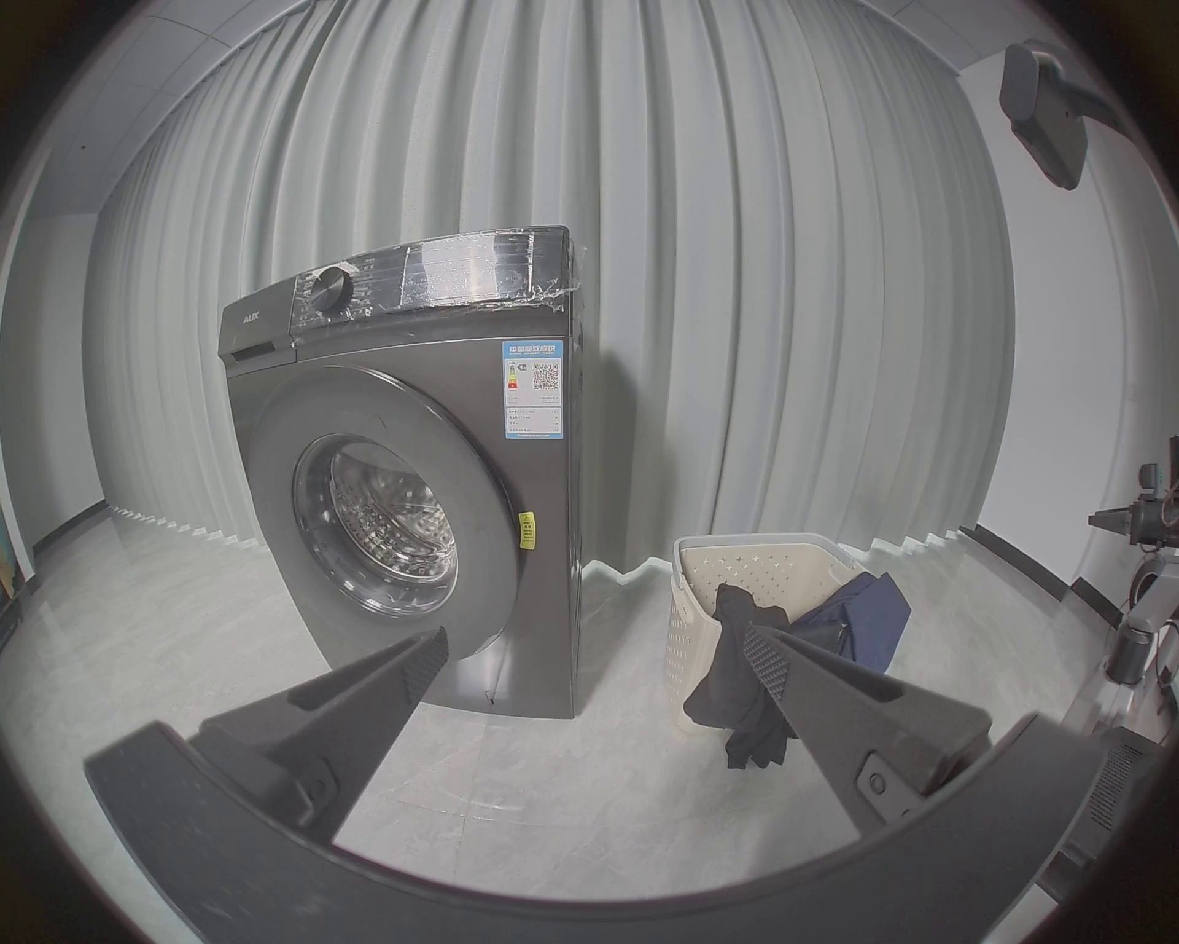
Would the gripper, opening to 1 inch, be too small for the label? (Y/N)
Y
Which way along the image's horizontal axis does the cream laundry basket at 792,571 need to go to meet the machine at 452,463? Reply with left or right.
left
To land on the cream laundry basket at 792,571, should the label move up or down on screen?
down
which way does the cream laundry basket at 792,571 need to move to get to the label? left or right?
left
Pretend the robot grabs the small yellow tag and brings it to the cream laundry basket at 792,571. Does the gripper carry it left or right in the frame?
right
